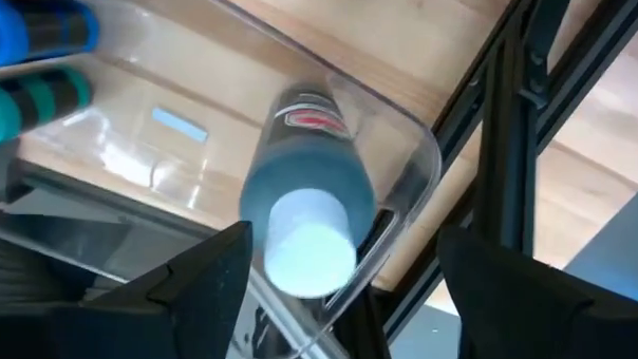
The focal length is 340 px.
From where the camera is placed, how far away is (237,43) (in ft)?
0.743

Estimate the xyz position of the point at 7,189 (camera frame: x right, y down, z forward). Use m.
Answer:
(-0.238, 0.008, 0.256)

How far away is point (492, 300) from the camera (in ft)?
0.262

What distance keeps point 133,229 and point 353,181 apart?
9.20 inches

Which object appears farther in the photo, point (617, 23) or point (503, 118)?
point (617, 23)

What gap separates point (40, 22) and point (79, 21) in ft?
0.105

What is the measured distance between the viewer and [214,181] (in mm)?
269

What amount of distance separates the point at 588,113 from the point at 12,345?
331 mm

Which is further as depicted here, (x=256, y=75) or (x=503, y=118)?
(x=256, y=75)

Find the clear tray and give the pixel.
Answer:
(425,159)

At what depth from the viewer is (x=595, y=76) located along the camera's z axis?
0.226m

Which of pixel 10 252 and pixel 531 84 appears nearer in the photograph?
pixel 531 84

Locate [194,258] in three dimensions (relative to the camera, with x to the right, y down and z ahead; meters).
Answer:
(-0.028, 0.018, 0.077)

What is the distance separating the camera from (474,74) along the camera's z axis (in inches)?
9.11

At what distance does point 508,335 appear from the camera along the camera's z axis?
0.246ft

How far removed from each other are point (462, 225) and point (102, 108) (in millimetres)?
281

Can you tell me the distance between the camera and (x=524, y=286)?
70 mm

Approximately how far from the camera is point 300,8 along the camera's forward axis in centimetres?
21.9
